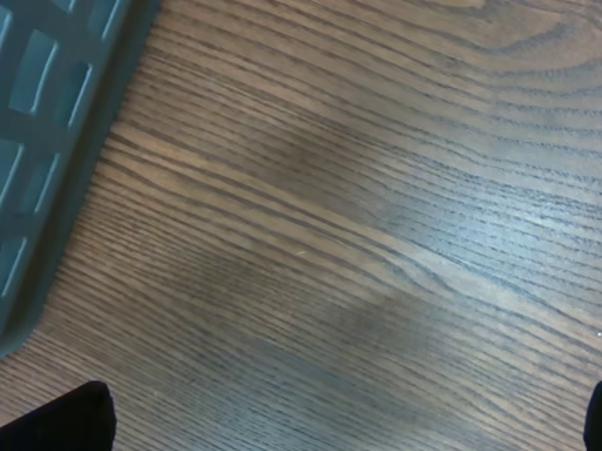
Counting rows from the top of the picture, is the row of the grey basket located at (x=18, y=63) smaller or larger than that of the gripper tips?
Smaller.
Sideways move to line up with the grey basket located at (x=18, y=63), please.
Left 0.100m.
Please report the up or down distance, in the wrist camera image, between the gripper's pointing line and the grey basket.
Up 0.063m.
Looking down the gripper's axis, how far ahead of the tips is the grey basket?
0.077m.
